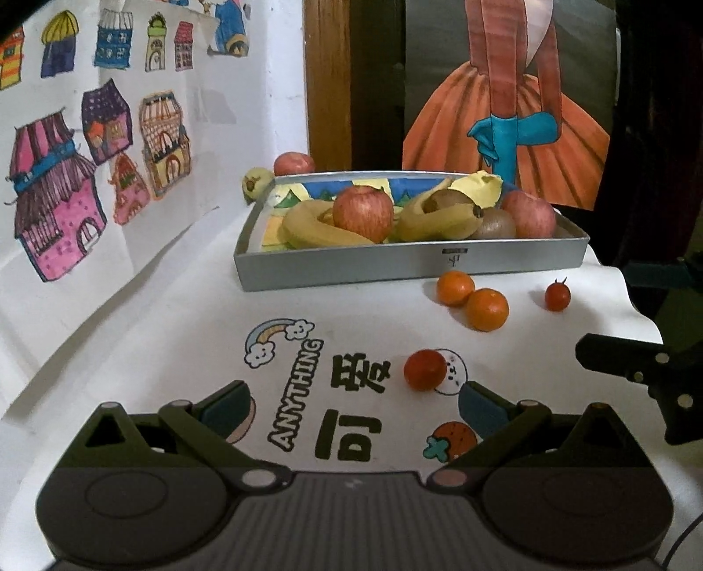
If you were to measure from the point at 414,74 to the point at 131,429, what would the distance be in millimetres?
806

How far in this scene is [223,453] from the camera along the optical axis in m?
0.069

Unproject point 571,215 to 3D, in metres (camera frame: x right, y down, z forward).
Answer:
(0.635, -0.262, 0.768)

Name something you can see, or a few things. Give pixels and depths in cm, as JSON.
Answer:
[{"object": "grey tray", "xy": [352, 268], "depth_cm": 26.7}, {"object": "apple", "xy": [293, 164], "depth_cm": 48.6}, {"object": "orange dress", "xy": [458, 124], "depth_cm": 67.0}, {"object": "yellowish fruit", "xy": [257, 181], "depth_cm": 43.4}]

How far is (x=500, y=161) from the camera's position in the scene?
71.0 centimetres

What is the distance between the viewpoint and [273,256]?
252 mm

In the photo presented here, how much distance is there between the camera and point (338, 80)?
462 mm

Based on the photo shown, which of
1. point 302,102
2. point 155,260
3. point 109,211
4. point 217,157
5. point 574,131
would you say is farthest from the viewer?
point 574,131

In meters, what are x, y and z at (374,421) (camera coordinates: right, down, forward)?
(0.011, 0.064, 0.172)

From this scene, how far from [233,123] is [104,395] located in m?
0.382

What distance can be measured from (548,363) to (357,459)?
0.495ft

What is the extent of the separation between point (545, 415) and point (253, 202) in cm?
48.0

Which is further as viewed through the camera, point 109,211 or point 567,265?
point 567,265

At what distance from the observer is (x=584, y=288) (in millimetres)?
269

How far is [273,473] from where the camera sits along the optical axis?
61mm

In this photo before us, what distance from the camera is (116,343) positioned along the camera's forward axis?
0.692 feet

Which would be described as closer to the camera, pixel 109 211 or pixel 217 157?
pixel 109 211

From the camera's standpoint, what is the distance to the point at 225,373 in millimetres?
198
